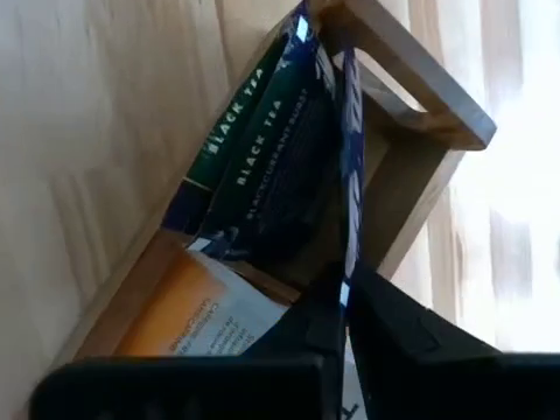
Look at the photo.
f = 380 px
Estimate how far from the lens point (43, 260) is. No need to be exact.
6 inches
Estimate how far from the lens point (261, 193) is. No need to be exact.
4 inches
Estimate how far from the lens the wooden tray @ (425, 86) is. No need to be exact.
4 inches
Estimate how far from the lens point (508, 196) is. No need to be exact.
8 inches
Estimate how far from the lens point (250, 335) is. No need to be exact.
4 inches
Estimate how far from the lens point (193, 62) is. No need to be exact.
6 inches
